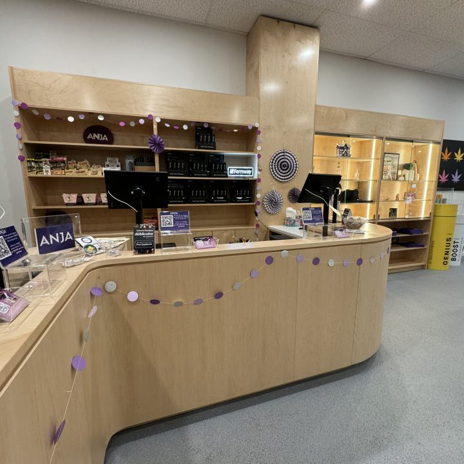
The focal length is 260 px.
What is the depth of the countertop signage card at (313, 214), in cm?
188.1
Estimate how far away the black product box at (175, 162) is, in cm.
314.5
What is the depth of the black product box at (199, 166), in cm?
321.3
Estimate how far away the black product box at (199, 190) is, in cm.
328.7
